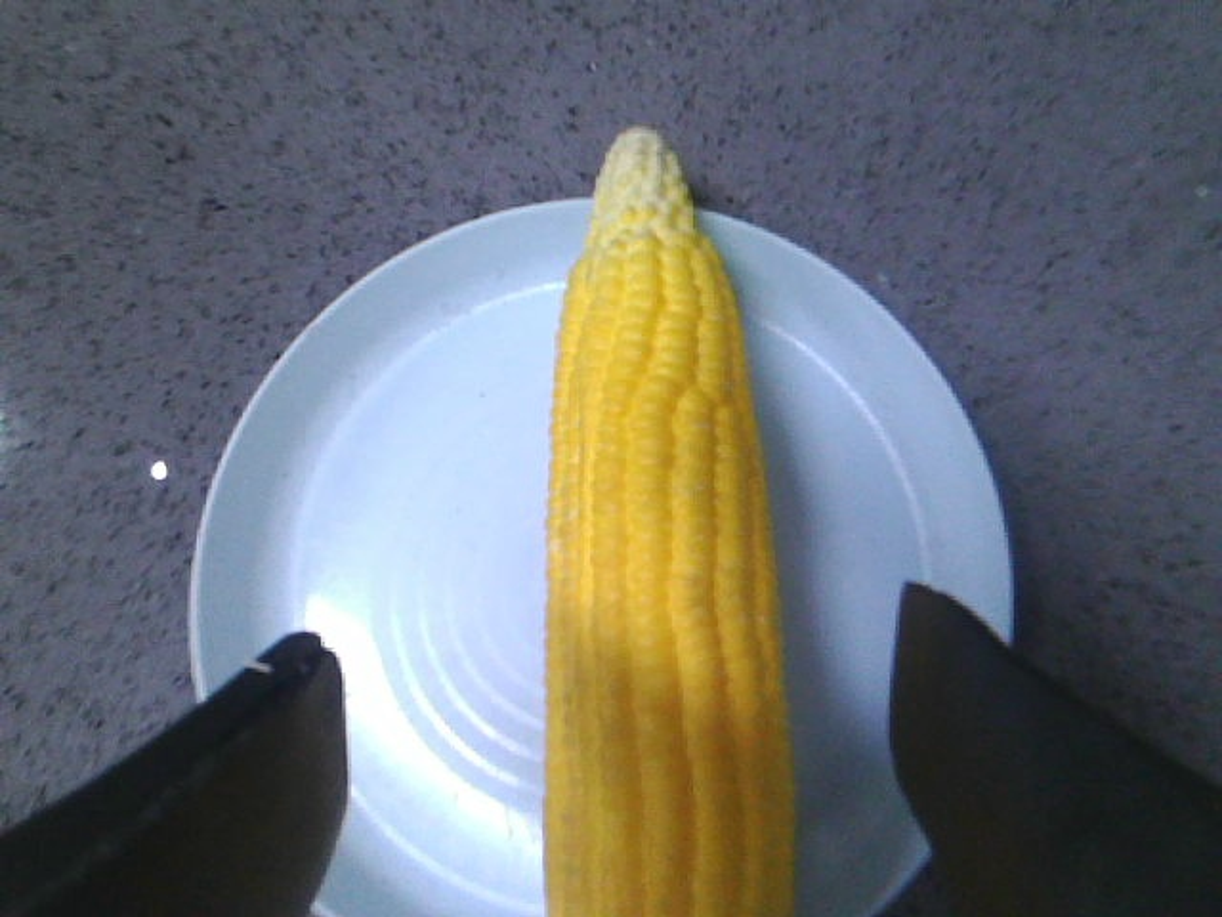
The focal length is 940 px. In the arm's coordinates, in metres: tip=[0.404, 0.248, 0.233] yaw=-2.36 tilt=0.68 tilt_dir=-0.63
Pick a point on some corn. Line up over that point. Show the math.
Corn: pixel (669, 820)
Going straight down, the gripper lands at: (675, 709)
Offset right in the picture ~ -0.003 m
Offset up in the picture ~ -0.020 m
Picture right, in the arm's axes = (cos(yaw), sin(yaw)) = (cos(-2.36), sin(-2.36)) = (-0.710, -0.704)
Picture up, in the arm's axes = (-sin(yaw), cos(yaw)) = (0.704, -0.710)
Move = offset right * picture right + offset up * picture up = -0.003 * (-0.710, -0.704) + (-0.020) * (0.704, -0.710) = (-0.012, 0.016) m
New position = tip + move = (0.404, 0.248) + (-0.012, 0.016) = (0.392, 0.264) m
Length of the move = sqrt((-0.012)**2 + 0.016**2) = 0.02000 m
Lined up already (within 0.02 m)? 0.02000 >= 0.02, so no
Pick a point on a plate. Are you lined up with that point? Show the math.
Plate: pixel (379, 491)
Going straight down, the gripper lands at: (675, 709)
Offset right in the picture ~ -0.077 m
Offset up in the picture ~ 0.057 m
Picture right, in the arm's axes = (cos(yaw), sin(yaw)) = (cos(-2.36), sin(-2.36)) = (-0.710, -0.704)
Picture up, in the arm's axes = (-sin(yaw), cos(yaw)) = (0.704, -0.710)
Move = offset right * picture right + offset up * picture up = -0.077 * (-0.710, -0.704) + 0.057 * (0.704, -0.710) = (0.095, 0.014) m
New position = tip + move = (0.404, 0.248) + (0.095, 0.014) = (0.499, 0.262) m
Length of the move = sqrt(0.095**2 + 0.014**2) = 0.096 m
Lined up (within 0.02 m)? 0.096 >= 0.02, so no
